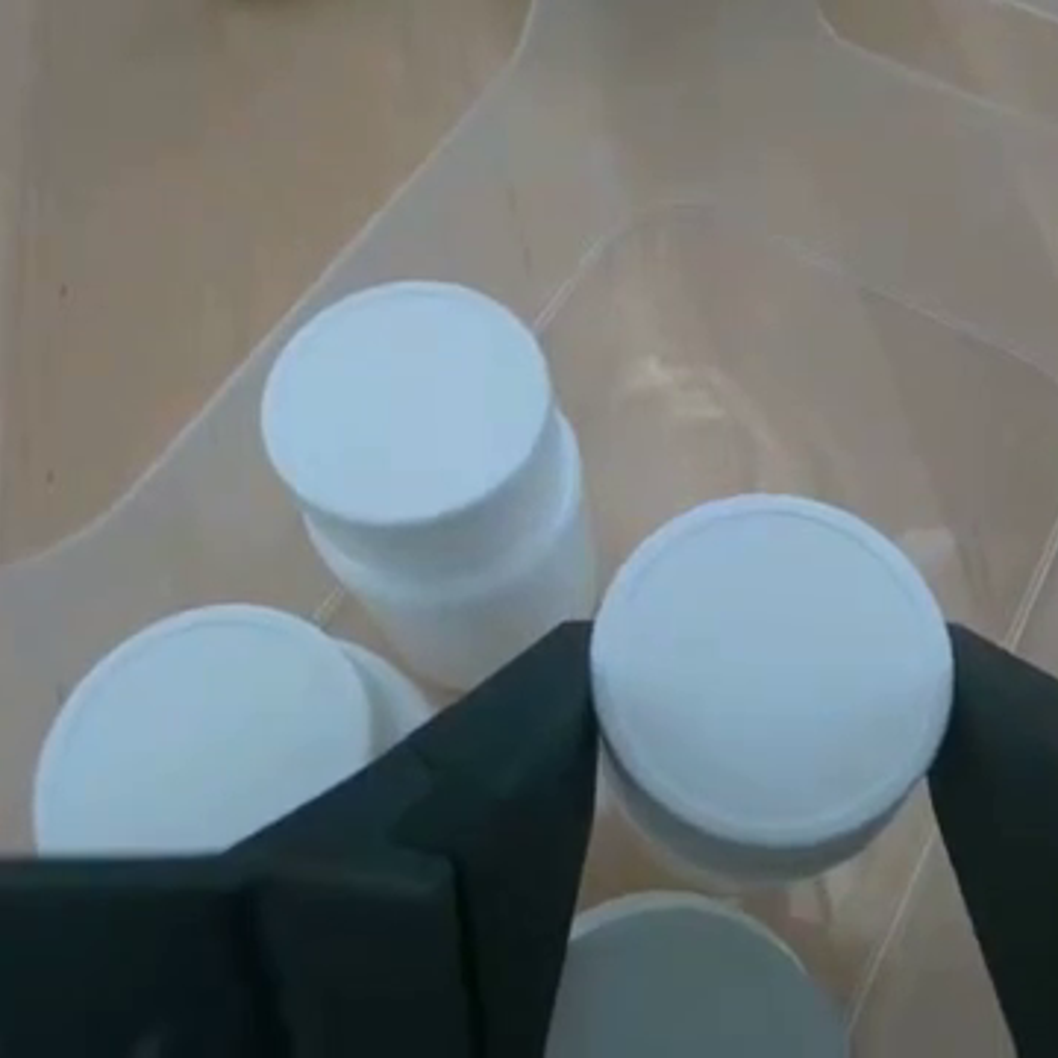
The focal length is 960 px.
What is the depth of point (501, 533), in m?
0.124
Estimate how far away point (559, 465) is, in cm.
13.0
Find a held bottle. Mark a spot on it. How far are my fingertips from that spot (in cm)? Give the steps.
Where the fingertips would meet: pixel (765, 692), depth ≈ 10.9 cm
Held bottle: pixel (768, 686), depth ≈ 9.4 cm
Ahead = object depth - fingertip depth = 9.4 - 10.9 = -1.5 cm
Right of the fingertips ≈ -0.1 cm
Down from the fingertips ≈ -0.3 cm
Straight-line distance = √(ahead² + right² + down²) = √((-1.5)² + (-0.1)² + (-0.3)²) = 1.5 cm
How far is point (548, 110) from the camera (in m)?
0.241
